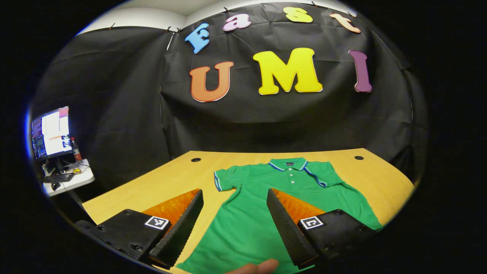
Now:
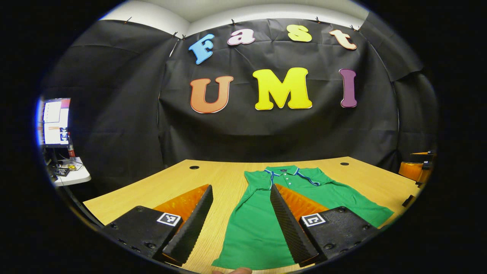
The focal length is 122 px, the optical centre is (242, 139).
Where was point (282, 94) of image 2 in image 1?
[288, 76]
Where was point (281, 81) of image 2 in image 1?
[285, 63]
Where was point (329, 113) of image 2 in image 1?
[342, 97]
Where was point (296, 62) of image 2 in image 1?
[300, 43]
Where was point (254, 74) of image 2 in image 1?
[254, 56]
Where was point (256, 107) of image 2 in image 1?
[260, 92]
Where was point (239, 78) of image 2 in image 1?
[239, 62]
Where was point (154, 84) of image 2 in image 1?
[154, 78]
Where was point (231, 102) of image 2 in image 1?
[233, 88]
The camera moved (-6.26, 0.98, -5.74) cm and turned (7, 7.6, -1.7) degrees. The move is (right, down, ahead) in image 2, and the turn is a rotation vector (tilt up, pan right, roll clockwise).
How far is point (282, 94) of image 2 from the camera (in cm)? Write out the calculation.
Same point in image 1: (288, 76)
Lens distortion: too large to triangulate
Depth by eye ≈ 61.5 cm
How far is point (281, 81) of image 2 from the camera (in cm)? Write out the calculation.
Same point in image 1: (285, 63)
Lens distortion: too large to triangulate
Depth by eye ≈ 59.6 cm
